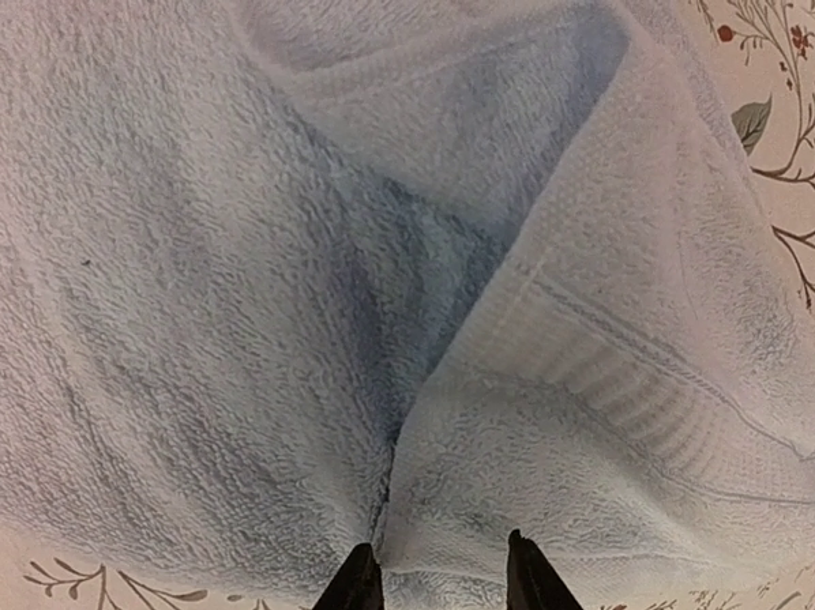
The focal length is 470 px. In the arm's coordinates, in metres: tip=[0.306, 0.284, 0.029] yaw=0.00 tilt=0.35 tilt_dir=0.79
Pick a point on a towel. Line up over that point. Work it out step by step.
Towel: at (419, 278)
Where the gripper would land: (427, 522)
Gap right in the image ≈ 0.000 m
Gap up in the image ≈ 0.060 m
Image right, in the arm's axes = (cos(yaw), sin(yaw)) = (cos(0.00), sin(0.00)) = (1.000, 0.000)
Image up, in the arm's axes = (-sin(yaw), cos(yaw)) = (0.000, 1.000)
Move = gap right × image right + gap up × image up = 0.000 × (1.000, 0.000) + 0.060 × (0.000, 1.000) = (0.000, 0.060) m
Target = tip + move = (0.306, 0.284) + (0.000, 0.060) = (0.306, 0.344) m
Length of the move = √(0.000² + 0.060²) = 0.060 m
Lined up already (within 0.02 m)? 0.060 ≥ 0.02, so no
